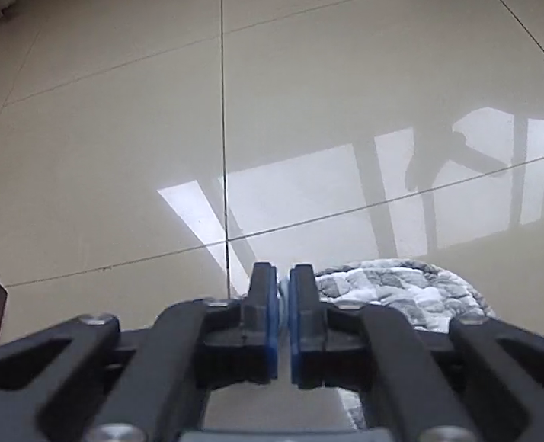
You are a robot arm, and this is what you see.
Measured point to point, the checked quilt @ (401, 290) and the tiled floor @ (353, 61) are 811 mm apart.
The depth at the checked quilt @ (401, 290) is 275 mm.
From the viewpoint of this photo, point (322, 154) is 878 mm away.
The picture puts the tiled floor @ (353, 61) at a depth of 1012 mm.
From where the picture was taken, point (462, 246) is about 698 mm away.
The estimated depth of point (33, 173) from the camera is 1058 mm.
